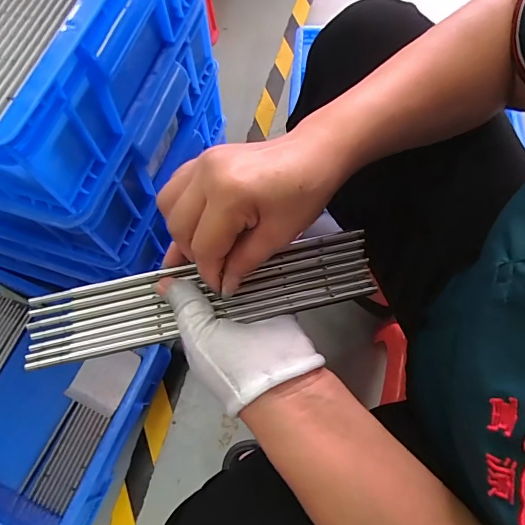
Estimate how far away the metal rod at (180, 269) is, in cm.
30.8
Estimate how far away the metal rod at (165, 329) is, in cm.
29.4
